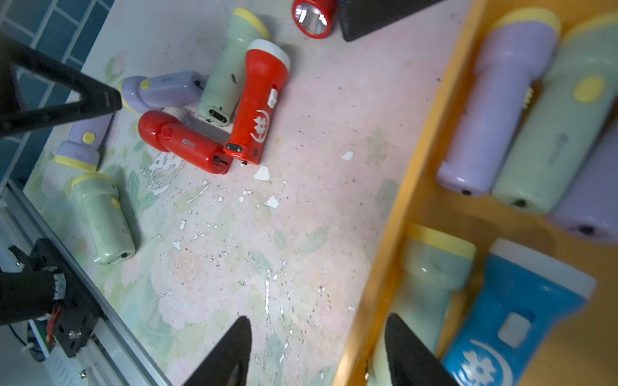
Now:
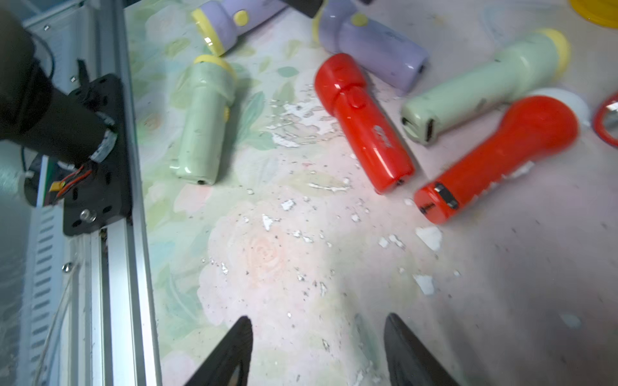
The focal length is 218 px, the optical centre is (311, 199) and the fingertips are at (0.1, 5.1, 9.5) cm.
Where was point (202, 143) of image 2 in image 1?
[105, 232]
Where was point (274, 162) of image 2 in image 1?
[162, 207]
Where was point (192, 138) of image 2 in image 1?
[97, 234]
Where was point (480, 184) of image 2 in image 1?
[250, 126]
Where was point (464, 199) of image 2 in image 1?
[247, 140]
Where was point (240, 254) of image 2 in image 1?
[173, 277]
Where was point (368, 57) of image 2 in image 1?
[167, 100]
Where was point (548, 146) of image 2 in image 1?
[274, 75]
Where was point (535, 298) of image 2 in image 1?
[326, 159]
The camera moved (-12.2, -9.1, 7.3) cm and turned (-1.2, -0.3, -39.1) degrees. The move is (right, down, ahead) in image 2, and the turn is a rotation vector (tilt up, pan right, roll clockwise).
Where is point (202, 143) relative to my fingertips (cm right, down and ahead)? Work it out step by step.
Same point in image 1: (105, 232)
Lens distortion: small
Corrected for the turn = (105, 232) rotated by (1.2, 0.3, 39.1) degrees = (133, 91)
Parallax in x = 133 - 202 = -69 px
Pixels from centre = 133 - 311 = -178 px
Depth = (focal length * move right - pixels from centre * move ahead) / parallax = (218 * (-12.2) - (-178) * 7.3) / (-69) = (-2659.6 - (-1299.4)) / (-69) = -1360.2 / (-69) = 19.7 cm
Right of the camera: about -9.9 cm
Down from the camera: about -4.8 cm
Offset = (right, down, depth) - fingertips = (-9.9, -4.8, 19.7) - (0.1, 5.1, 9.5) = (-10.0, -9.9, 10.2) cm
Between the fingers? no
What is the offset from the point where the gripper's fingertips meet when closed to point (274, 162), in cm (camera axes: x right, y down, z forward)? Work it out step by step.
Same point in image 1: (162, 207)
Lens distortion: small
Corrected for the turn = (162, 207) rotated by (1.2, 0.3, 39.1) degrees = (193, 107)
Parallax in x = 193 - 274 = -81 px
Pixels from centre = 193 - 311 = -118 px
Depth = (focal length * move right - pixels from centre * move ahead) / parallax = (218 * (-12.2) - (-118) * 7.3) / (-81) = (-2659.6 - (-861.4)) / (-81) = -1798.2 / (-81) = 22.2 cm
Right of the camera: about -3.8 cm
Down from the camera: about -3.6 cm
Offset = (right, down, depth) - fingertips = (-3.8, -3.6, 22.2) - (0.1, 5.1, 9.5) = (-3.9, -8.7, 12.7) cm
Between the fingers? no
